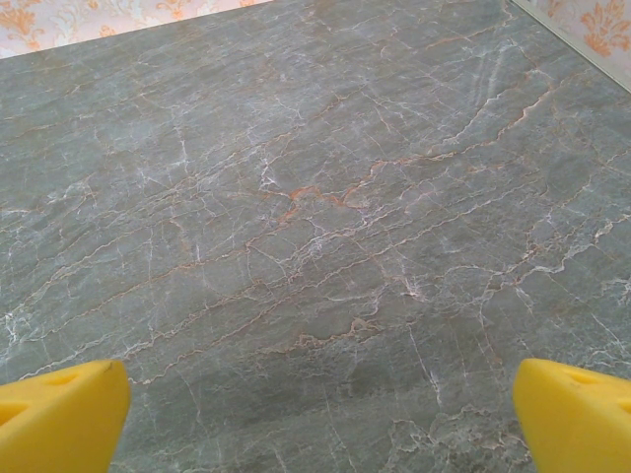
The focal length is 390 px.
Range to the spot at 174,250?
It's 20 cm away.
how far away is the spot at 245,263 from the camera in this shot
19 cm or so.
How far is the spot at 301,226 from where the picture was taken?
Approximately 20 cm.
